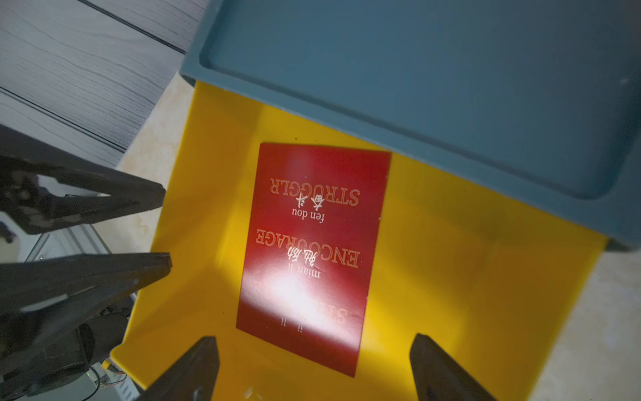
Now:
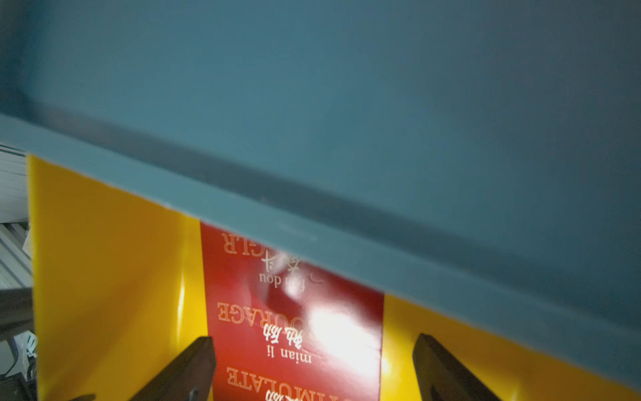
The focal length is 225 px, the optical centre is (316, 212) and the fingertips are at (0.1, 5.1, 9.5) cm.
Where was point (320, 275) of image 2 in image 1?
[336, 211]
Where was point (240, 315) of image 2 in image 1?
[272, 239]
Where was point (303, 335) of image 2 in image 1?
[317, 256]
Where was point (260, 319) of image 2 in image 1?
[287, 243]
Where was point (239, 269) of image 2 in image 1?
[278, 205]
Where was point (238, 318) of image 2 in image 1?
[270, 241]
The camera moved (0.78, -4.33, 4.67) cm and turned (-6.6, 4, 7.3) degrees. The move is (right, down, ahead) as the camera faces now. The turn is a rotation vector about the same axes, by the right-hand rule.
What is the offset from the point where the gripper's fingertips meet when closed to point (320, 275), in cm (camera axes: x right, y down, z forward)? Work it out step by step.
Match in image 1: (336, 211)
Lens distortion: small
Without the rotation = (336, 211) rotated by (6.6, -4, -7.3) degrees = (318, 184)
Shift in y = 184 - 275 = -91 px
Pixels from centre = 184 - 212 = -28 px
Depth = (focal length * move down - pixels from centre * move ahead) / shift = (225 * (-4.33) - (-28) * 4.67) / (-91) = (-974.25 - (-130.76)) / (-91) = -843.49 / (-91) = 9.3 cm
Right of the camera ~ 0.2 cm
Down from the camera ~ 2.4 cm
Offset = (right, down, depth) - fingertips = (0.2, 2.4, 9.3) - (0.1, 5.1, 9.5) = (0.1, -2.7, -0.2) cm
Between the fingers? no
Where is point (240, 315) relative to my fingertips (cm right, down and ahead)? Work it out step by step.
Match in image 1: (272, 239)
Lens distortion: small
Without the rotation = (272, 239) rotated by (6.6, -4, -7.3) degrees = (258, 220)
Shift in y = 220 - 315 = -95 px
Pixels from centre = 220 - 212 = 8 px
Depth = (focal length * move down - pixels from centre * move ahead) / shift = (225 * (-4.33) - 8 * 4.67) / (-95) = (-974.25 - 37.36) / (-95) = -1011.61 / (-95) = 10.6 cm
Right of the camera ~ -3.6 cm
Down from the camera ~ 4.5 cm
Offset = (right, down, depth) - fingertips = (-3.6, 4.5, 10.6) - (0.1, 5.1, 9.5) = (-3.7, -0.6, 1.1) cm
Between the fingers? maybe
